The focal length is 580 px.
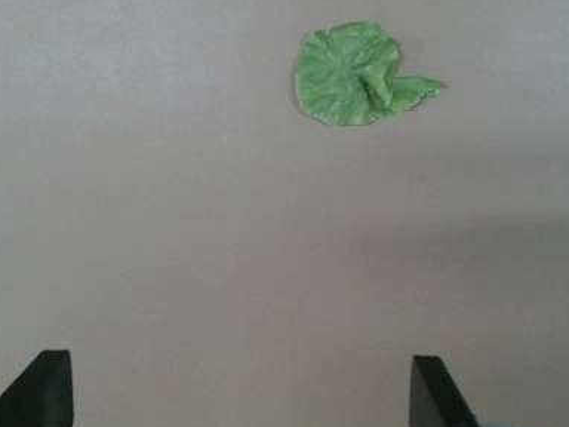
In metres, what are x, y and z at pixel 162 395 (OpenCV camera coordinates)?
(-0.143, 0.211, 0.686)

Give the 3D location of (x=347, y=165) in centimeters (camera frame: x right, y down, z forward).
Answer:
(6.8, -5.3, 62.1)

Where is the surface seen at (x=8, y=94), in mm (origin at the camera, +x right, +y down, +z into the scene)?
(-302, -130, 612)

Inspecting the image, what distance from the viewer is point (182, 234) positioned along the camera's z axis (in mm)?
642

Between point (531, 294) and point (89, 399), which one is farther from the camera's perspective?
point (89, 399)

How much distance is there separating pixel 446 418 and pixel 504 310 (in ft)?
1.887

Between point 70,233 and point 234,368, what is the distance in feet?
0.794

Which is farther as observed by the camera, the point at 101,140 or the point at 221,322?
the point at 221,322

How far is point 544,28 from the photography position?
58.4cm

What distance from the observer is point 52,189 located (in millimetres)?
635

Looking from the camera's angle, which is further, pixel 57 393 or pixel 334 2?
pixel 334 2

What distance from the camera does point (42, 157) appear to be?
0.627 meters

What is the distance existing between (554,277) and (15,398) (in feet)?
2.054

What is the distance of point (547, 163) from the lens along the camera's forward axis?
615 mm

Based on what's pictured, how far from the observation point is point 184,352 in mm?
673

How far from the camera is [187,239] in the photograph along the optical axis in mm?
643

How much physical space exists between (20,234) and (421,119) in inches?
18.25

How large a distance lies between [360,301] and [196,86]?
0.980 ft

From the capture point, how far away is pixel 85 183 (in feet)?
2.074

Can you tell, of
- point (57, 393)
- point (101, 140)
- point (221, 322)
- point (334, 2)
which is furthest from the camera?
point (221, 322)

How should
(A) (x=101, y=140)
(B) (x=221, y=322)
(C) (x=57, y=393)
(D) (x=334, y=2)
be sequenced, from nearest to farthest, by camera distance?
(C) (x=57, y=393) → (D) (x=334, y=2) → (A) (x=101, y=140) → (B) (x=221, y=322)

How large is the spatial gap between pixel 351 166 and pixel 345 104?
6.8 centimetres

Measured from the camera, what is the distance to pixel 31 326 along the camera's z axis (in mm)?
671
